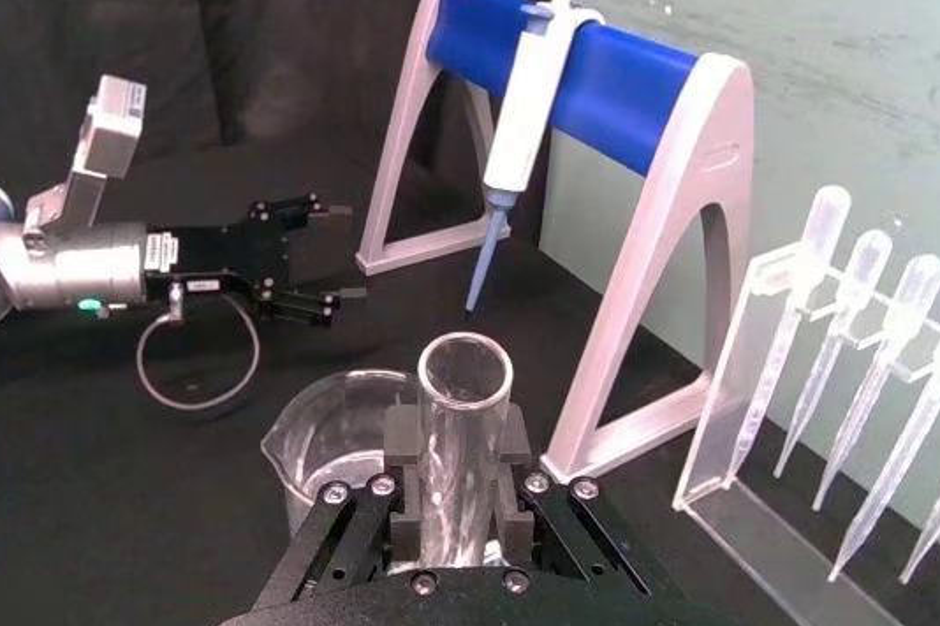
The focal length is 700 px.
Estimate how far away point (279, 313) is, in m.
0.475
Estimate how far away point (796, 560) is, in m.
0.397
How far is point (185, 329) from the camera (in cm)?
58.0
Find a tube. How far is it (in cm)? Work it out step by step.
Pixel: (465, 371)
Edges: (423, 450), (499, 450)
Apparent size = 499 − 423 = 76 px
True size ≈ 1.5 cm
Depth = focal length × true size ÷ apparent size = 700 × 1.5 ÷ 76 = 13.8 cm
